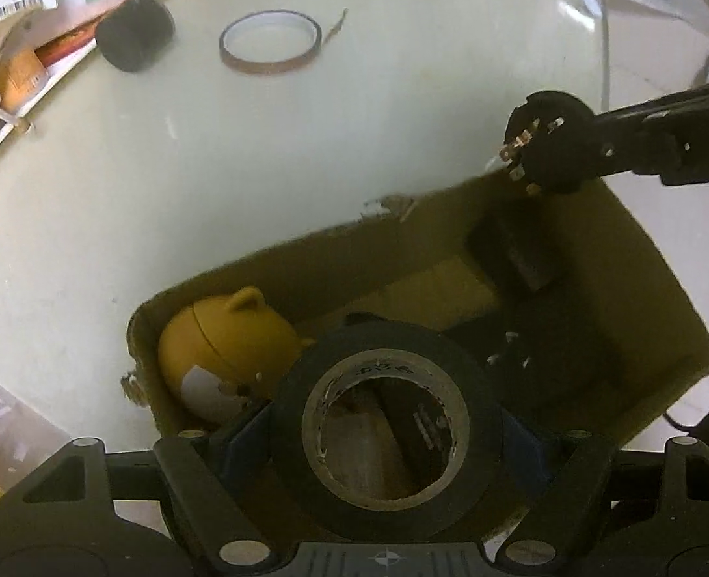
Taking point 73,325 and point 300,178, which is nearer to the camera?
point 73,325

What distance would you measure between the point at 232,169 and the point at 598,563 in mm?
303

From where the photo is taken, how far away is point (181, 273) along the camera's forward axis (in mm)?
269

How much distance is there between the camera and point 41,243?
0.884 ft

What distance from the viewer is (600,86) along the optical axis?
0.404 meters

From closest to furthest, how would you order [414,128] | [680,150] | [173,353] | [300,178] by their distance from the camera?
[680,150] < [173,353] < [300,178] < [414,128]

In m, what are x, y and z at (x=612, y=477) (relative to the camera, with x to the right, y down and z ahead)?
(0.050, 0.037, 0.080)

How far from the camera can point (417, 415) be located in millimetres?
219

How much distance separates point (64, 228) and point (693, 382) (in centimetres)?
36.8

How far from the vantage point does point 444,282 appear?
0.883 ft

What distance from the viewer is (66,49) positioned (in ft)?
1.135

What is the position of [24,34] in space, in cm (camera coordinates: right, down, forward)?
(-26.4, -19.9, 27.6)

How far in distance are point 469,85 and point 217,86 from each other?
20.5 cm

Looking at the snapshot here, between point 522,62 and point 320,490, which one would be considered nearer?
point 320,490

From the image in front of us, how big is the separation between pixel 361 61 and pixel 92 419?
1.086 feet

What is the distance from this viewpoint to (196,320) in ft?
0.573

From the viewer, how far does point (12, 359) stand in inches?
9.18

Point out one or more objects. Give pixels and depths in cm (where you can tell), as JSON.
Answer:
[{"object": "yellow bear-shaped toy", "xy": [221, 353], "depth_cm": 17.0}, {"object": "cardboard box", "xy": [638, 254], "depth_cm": 21.4}, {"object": "black tape roll", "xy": [390, 378]}]
